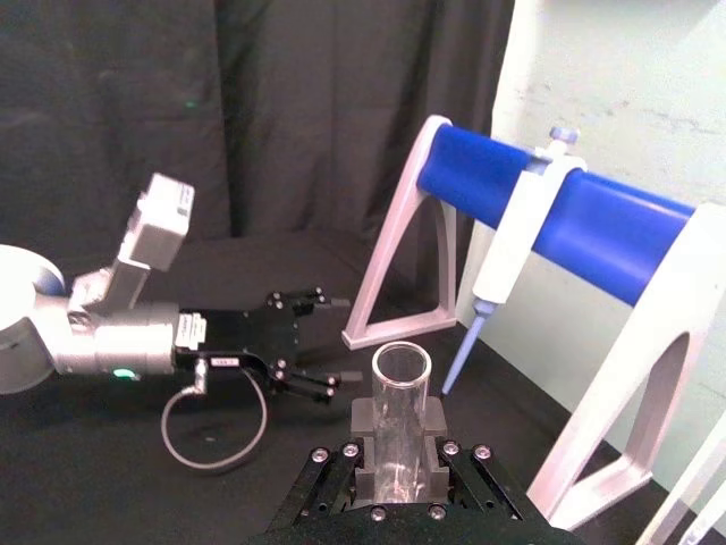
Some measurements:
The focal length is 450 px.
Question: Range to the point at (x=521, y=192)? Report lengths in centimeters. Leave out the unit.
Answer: 32

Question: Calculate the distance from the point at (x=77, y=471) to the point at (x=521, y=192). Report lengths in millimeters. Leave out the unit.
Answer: 417

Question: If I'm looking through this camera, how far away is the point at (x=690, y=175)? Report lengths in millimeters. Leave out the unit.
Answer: 598

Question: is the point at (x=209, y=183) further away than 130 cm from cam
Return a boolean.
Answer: False

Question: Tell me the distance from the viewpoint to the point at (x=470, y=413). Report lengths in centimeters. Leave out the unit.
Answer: 47

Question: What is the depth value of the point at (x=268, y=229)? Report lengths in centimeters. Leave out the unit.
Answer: 82

